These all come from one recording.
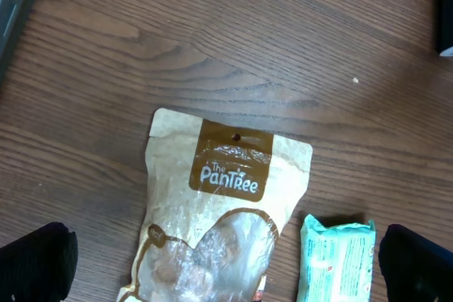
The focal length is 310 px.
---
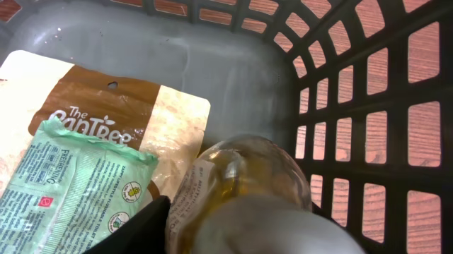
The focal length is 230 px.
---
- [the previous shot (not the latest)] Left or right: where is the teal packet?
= right
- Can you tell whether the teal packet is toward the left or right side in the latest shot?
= left
